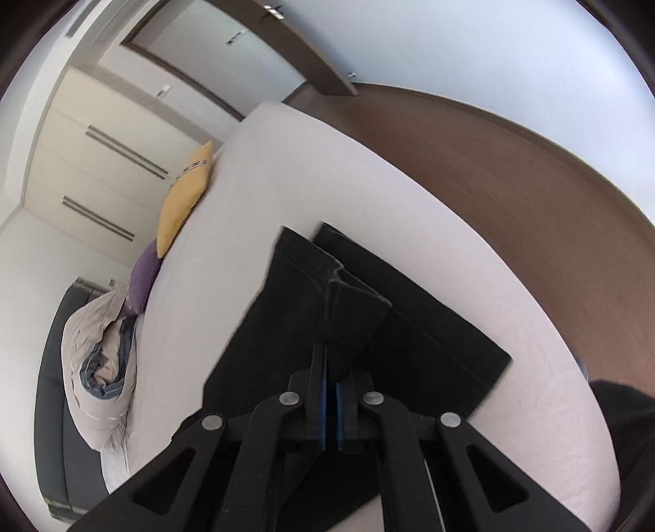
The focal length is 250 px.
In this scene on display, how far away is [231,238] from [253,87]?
3085 mm

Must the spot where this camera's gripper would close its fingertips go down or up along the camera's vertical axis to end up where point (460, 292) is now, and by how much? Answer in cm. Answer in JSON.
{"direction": "up", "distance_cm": 3.0}

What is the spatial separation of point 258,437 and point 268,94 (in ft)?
11.463

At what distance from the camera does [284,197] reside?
0.357 metres

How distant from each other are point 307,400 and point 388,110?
5.316ft

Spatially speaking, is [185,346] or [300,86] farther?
[300,86]

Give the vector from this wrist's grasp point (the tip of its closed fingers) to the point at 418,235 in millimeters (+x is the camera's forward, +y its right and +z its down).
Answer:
(63, 70, -76)

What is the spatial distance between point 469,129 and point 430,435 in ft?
3.972

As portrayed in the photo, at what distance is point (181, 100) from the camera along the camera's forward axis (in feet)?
5.262

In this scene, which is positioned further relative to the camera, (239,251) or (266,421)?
(239,251)

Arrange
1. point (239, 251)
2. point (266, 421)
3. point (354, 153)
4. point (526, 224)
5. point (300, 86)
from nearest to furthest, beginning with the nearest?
point (266, 421), point (354, 153), point (239, 251), point (526, 224), point (300, 86)

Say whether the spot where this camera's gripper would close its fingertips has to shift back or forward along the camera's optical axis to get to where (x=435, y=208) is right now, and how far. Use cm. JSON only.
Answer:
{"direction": "forward", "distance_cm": 6.2}

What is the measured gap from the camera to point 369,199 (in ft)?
0.789

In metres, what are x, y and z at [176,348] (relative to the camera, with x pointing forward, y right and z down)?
(0.484, -0.350, 0.147)

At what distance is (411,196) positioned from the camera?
211 millimetres

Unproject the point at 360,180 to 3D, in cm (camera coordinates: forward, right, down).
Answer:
(26.1, 3.4, -11.4)

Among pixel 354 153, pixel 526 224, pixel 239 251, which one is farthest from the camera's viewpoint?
pixel 526 224

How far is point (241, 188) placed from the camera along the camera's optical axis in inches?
20.35

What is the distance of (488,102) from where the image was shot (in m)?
0.689

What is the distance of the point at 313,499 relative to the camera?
0.145 meters

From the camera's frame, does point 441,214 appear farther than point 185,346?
No

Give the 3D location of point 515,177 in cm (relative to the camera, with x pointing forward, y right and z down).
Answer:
(65.0, 65.5, -37.3)

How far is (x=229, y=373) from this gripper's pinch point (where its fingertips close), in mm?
171

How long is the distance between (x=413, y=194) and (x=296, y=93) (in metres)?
3.310

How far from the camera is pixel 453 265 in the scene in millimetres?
165

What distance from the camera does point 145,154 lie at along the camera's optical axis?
5.314 feet

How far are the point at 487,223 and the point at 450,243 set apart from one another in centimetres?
68.4
